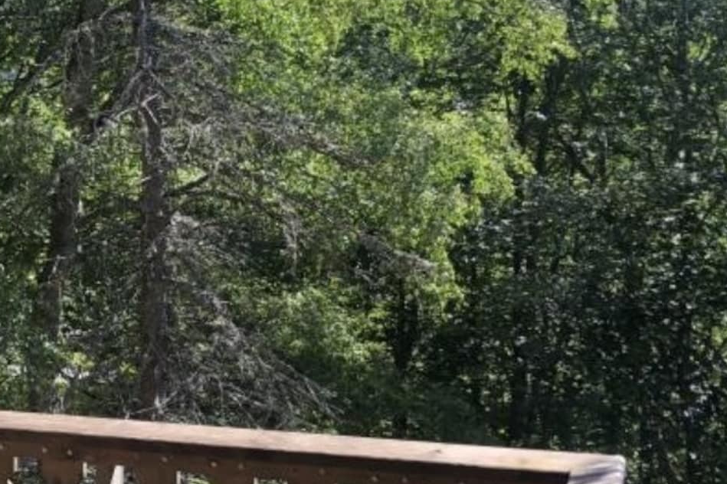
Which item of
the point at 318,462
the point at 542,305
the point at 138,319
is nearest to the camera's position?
the point at 318,462

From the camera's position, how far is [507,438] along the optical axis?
554 inches

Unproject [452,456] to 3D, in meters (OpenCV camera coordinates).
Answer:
(0.20, 0.48, 2.82)

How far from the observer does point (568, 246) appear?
44.4ft

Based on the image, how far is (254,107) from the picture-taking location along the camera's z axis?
9.42 meters

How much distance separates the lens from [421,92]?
13.2 m

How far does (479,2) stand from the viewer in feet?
38.6

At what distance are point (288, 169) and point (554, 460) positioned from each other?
24.3 feet

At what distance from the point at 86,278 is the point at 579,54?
266 inches

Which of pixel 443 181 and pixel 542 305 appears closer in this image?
pixel 443 181

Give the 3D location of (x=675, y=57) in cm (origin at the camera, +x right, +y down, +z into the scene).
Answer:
(341, -202, 1450)

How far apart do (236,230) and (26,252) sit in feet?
7.22

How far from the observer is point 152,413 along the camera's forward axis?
8.88 m

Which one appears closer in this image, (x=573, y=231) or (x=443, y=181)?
(x=443, y=181)

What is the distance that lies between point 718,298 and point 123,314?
6.13 meters

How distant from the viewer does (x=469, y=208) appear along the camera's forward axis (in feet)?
37.9

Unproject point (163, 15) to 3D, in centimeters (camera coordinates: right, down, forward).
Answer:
(-159, -180, 1008)

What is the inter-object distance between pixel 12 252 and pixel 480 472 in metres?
8.89

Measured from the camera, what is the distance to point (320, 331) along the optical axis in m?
11.2

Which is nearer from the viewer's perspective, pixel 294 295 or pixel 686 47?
pixel 294 295

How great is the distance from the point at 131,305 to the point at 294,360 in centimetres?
213

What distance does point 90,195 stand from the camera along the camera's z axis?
10426 millimetres

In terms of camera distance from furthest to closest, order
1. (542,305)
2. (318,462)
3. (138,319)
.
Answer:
(542,305) → (138,319) → (318,462)
